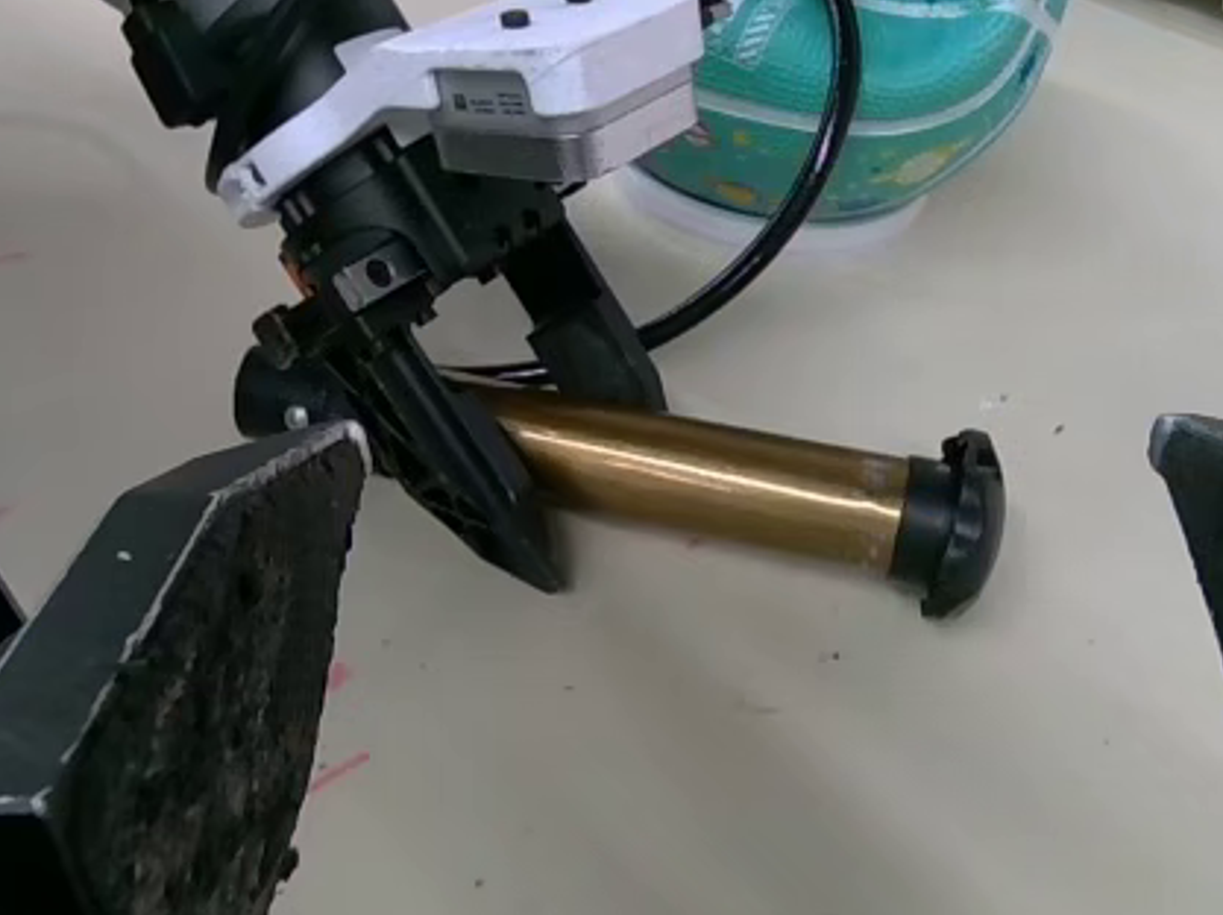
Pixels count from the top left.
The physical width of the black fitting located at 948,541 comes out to 2.2 cm.
